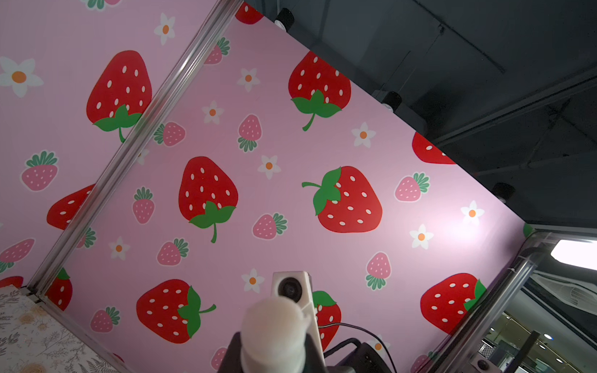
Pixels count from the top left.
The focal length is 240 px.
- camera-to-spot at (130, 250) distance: 621 millimeters.
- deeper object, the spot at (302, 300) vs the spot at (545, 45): The spot at (545, 45).
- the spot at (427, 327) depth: 640 millimeters.
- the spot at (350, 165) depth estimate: 654 millimeters.
